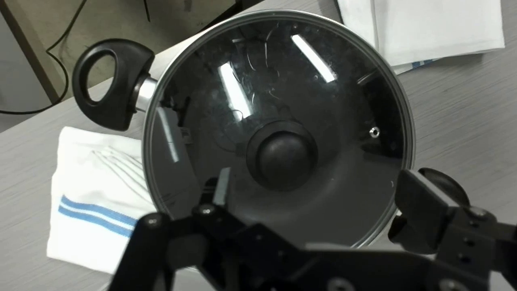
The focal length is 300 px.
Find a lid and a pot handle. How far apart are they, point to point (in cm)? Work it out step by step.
Lid: at (339, 105), depth ~ 26.6 cm
Pot handle: at (141, 68), depth ~ 26.7 cm
Difference across the image ~ 18.1 cm
Depth difference = 26.7 - 26.6 = 0.1 cm
Distance = sqrt(difference across the image**2 + depth difference**2) = sqrt(18.1**2 + 0.1**2) = 18.1 cm
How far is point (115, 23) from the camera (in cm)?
119.7
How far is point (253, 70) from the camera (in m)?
0.258
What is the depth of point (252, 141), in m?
0.234
